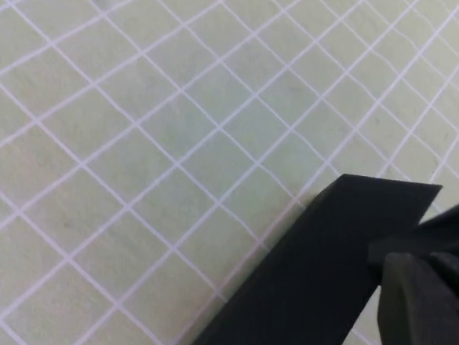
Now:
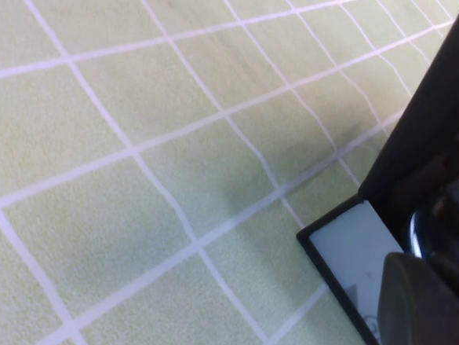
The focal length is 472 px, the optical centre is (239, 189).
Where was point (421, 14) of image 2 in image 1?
[308, 85]
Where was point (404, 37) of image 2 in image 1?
[287, 127]
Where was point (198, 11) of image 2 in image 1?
[89, 214]
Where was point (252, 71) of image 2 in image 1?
[140, 249]
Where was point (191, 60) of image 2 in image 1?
[88, 266]
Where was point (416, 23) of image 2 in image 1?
[301, 100]
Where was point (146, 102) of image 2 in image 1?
[56, 326]
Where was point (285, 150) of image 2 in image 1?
[171, 313]
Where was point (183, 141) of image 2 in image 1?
out of view
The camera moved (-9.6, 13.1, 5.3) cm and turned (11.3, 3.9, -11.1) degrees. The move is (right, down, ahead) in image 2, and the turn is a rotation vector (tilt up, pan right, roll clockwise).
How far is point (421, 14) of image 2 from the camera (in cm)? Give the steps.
In image 1: (308, 85)
Lens distortion: small
With the camera's turn undone = (308, 85) rotated by (-11.3, -3.9, 11.1) degrees = (284, 191)
Parallax in y = 191 - 14 = 177 px
Pixels from centre = 191 - 189 = 2 px
Depth = (focal length * move down - pixels from centre * move ahead) / parallax = (472 * 13.1 - 2 * 5.3) / 177 = (6183.2 - 10.6) / 177 = 6172.6 / 177 = 34.9 cm
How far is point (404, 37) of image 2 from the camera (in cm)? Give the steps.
In image 1: (287, 127)
Lens distortion: small
With the camera's turn undone = (287, 127) rotated by (-11.3, -3.9, 11.1) degrees = (257, 227)
Parallax in y = 227 - 37 = 190 px
Pixels from centre = 227 - 189 = 38 px
Depth = (focal length * move down - pixels from centre * move ahead) / parallax = (472 * 13.1 - 38 * 5.3) / 190 = (6183.2 - 201.4) / 190 = 5981.8 / 190 = 31.5 cm
